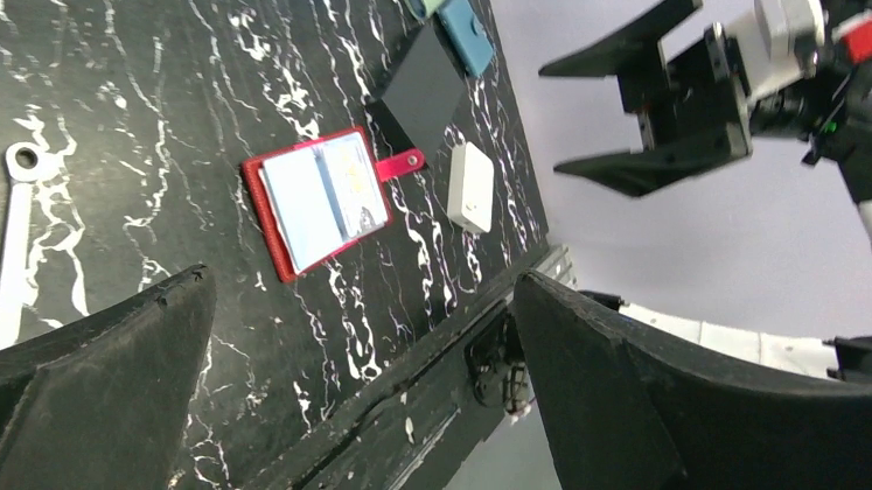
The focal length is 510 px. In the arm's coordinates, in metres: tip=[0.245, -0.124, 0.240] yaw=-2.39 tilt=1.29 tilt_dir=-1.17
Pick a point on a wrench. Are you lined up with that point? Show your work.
Wrench: pixel (30, 163)
Where the gripper would land, going straight down: (65, 308)
Offset right in the image ≈ -0.030 m
Offset up in the image ≈ 0.080 m
Image right, in the arm's axes = (cos(yaw), sin(yaw)) = (cos(-2.39), sin(-2.39)) = (-0.731, -0.683)
Image up, in the arm's axes = (-sin(yaw), cos(yaw)) = (0.683, -0.731)
Move = offset right × image right + offset up × image up = -0.030 × (-0.731, -0.683) + 0.080 × (0.683, -0.731) = (0.077, -0.038) m
New position = tip + move = (0.245, -0.124) + (0.077, -0.038) = (0.322, -0.162) m
Distance to move = √(0.077² + (-0.038)²) = 0.086 m
Lined up (within 0.02 m)? 0.086 ≥ 0.02, so no
